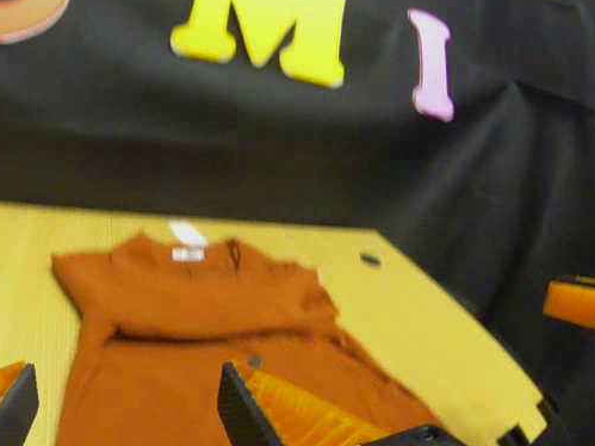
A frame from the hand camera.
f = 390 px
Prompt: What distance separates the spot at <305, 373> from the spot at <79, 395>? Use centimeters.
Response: Estimated: 24.8cm.

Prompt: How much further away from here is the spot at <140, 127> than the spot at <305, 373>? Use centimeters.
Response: Looks like 18.4cm.

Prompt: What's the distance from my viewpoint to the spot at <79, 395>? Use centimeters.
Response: It's 25.9cm away.

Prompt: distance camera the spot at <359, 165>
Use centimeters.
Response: That's 88.6cm.

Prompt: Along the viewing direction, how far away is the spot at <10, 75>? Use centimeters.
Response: Its depth is about 43.6cm.

